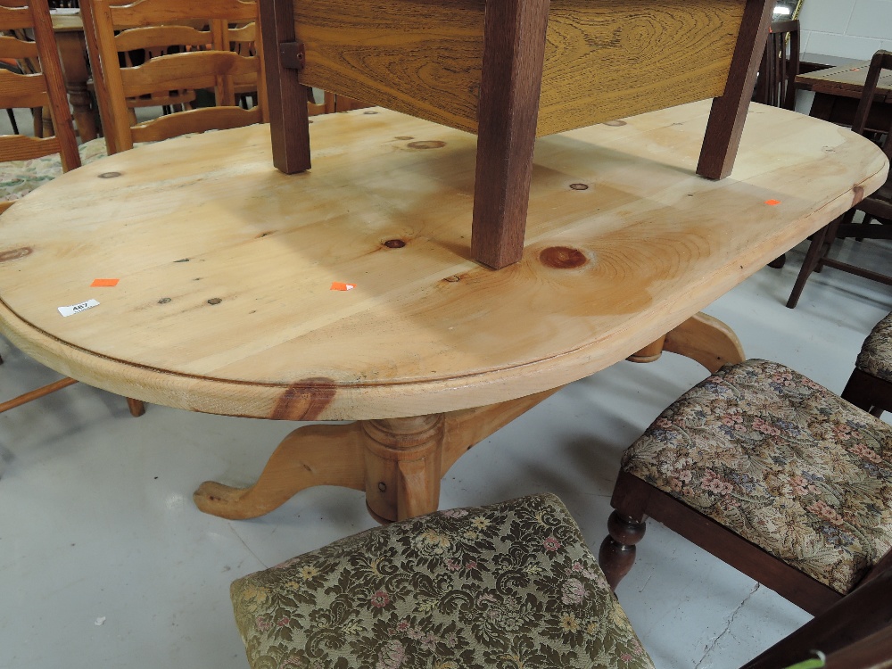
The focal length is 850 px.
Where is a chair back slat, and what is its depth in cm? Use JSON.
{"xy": [184, 70], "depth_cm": 194.1}
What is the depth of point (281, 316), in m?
1.123
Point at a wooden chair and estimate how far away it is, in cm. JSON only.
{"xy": [780, 76], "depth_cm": 311.8}
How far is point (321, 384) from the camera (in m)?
1.030
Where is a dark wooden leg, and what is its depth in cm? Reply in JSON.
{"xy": [808, 266], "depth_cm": 266.6}
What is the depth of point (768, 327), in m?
2.562
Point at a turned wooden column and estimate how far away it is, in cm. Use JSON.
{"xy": [403, 466], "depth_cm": 144.4}
